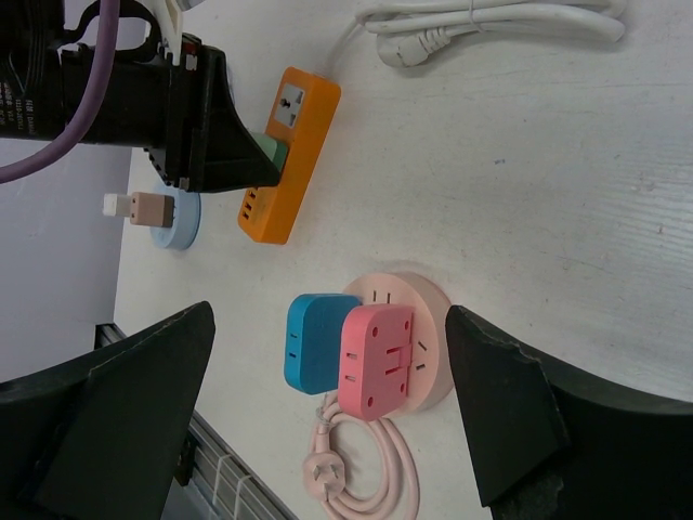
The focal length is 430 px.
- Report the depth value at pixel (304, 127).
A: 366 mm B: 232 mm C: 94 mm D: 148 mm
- A
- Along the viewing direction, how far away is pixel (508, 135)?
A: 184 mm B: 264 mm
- B
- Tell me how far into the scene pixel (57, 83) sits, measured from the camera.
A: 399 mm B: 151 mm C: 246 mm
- C
